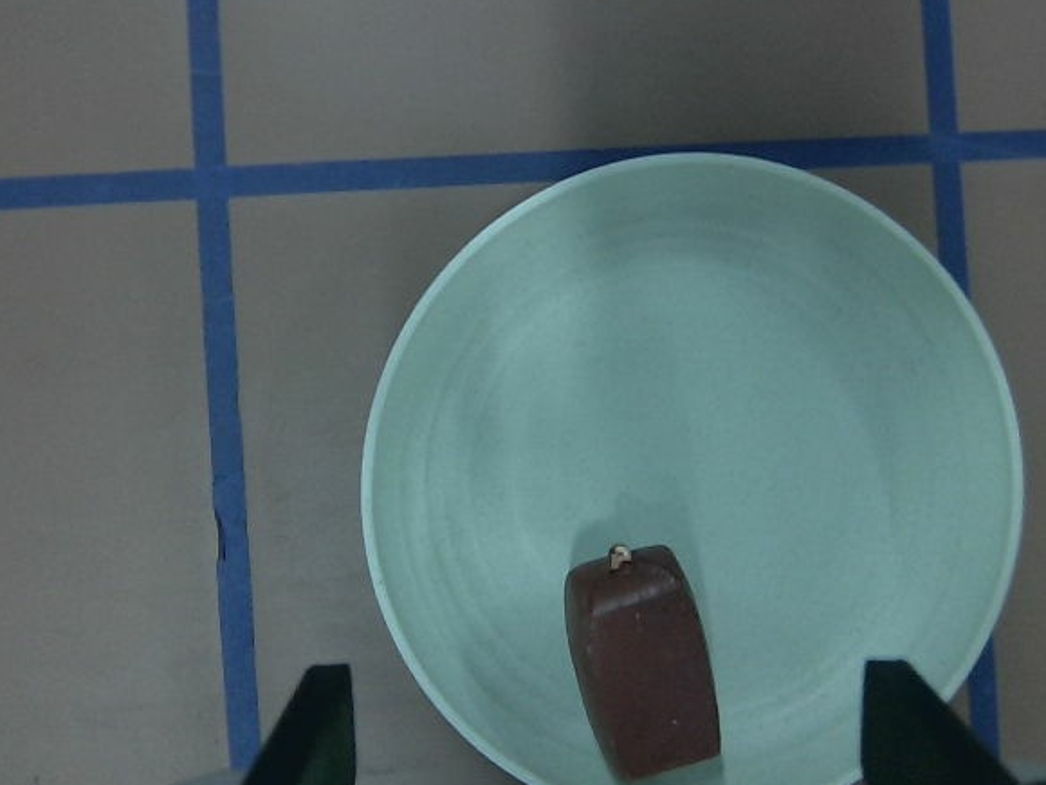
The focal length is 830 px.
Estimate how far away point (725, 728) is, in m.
0.27
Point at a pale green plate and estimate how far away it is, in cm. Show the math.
Location: (698, 352)
Edge pixels: (363, 482), (1021, 482)
Size in the image = 1021 - 363 = 658 px
Actual size ≈ 19.8 cm
Depth = focal length × actual size / size in the image = 830 × 19.8 / 658 = 25.0 cm
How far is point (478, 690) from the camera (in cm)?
25.3
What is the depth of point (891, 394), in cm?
27.2
